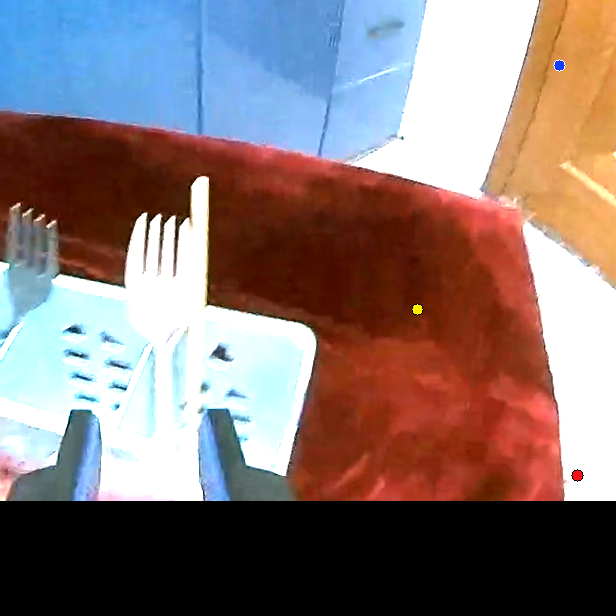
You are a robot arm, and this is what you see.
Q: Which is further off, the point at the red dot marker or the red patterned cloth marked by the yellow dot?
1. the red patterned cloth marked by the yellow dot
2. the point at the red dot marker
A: 2.
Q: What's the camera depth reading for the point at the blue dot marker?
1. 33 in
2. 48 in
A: 2.
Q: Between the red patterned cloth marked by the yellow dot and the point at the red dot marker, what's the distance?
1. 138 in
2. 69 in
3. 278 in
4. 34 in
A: 4.
